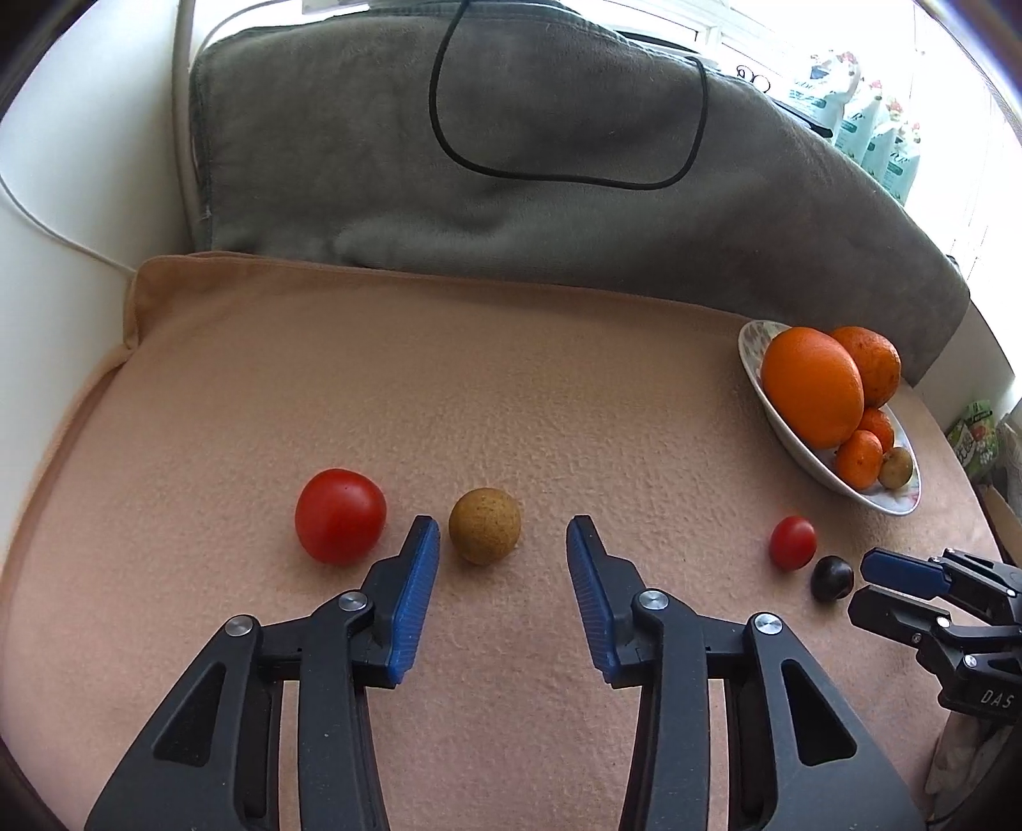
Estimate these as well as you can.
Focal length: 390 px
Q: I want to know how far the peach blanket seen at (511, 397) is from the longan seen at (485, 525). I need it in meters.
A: 0.081 meters
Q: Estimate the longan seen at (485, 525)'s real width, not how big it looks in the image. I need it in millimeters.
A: 24 millimeters
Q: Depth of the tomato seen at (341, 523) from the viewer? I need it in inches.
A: 4.5 inches
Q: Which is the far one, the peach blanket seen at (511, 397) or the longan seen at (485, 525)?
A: The peach blanket
